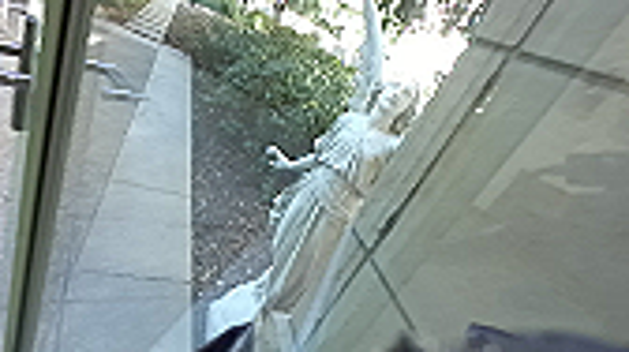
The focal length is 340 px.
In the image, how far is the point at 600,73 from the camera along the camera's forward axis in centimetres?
35.8

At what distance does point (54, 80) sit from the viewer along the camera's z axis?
53.9 cm

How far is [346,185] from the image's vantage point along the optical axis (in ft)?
3.282

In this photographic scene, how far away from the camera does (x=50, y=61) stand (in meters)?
0.521

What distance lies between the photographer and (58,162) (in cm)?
65.5

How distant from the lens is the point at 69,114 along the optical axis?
1.936 ft

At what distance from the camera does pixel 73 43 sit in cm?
52.1

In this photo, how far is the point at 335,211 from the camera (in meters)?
1.012
